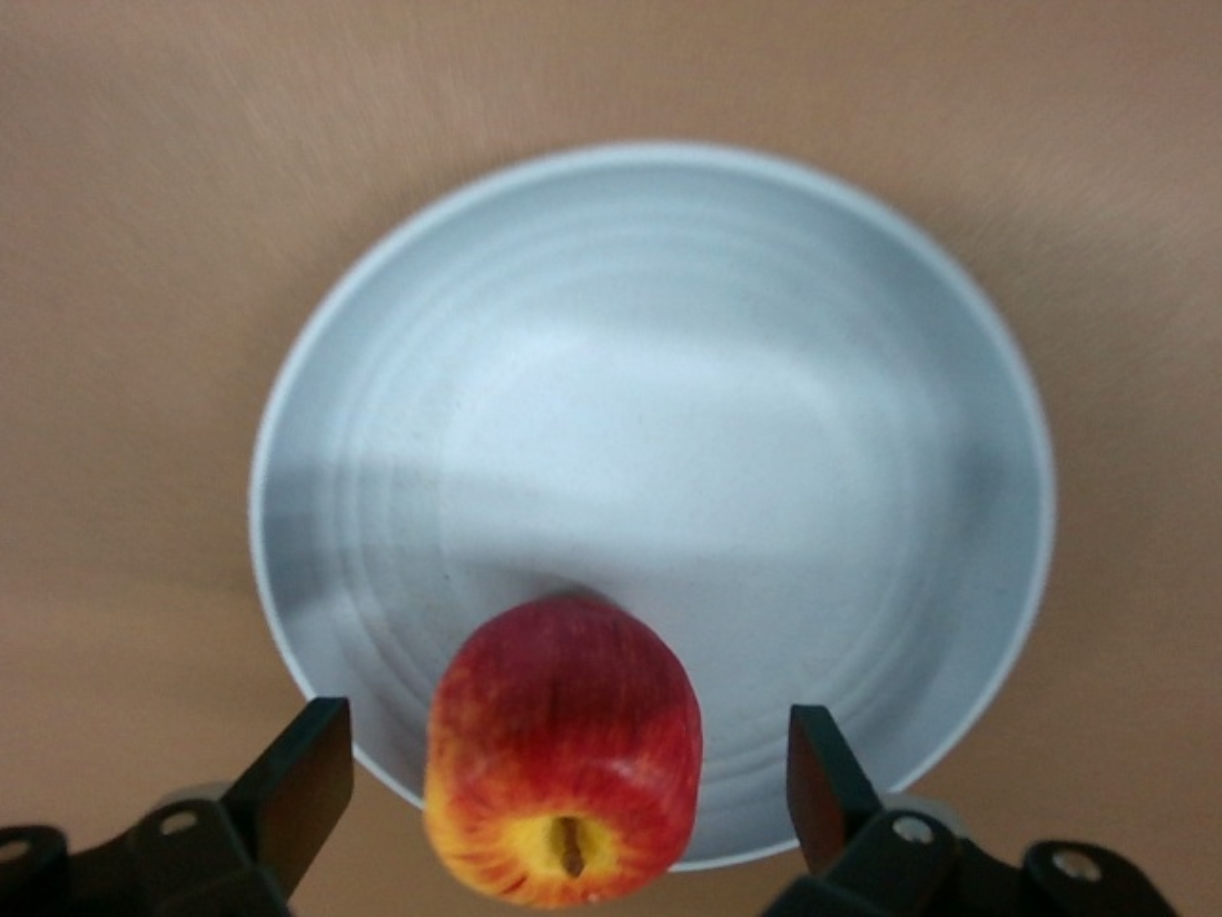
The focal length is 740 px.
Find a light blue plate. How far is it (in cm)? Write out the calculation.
Pixel: (671, 438)
Edge pixels: (270, 399), (1040, 595)
Size in pixels = sqrt((1040 - 270)^2 + (595 - 399)^2) = 795 px
Real size: about 19.5 cm
Depth = focal length * real size / size in pixels = 740 * 19.5 / 795 = 18.2 cm
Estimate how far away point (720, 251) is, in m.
0.173
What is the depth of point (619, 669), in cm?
17.5
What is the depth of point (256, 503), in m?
0.179
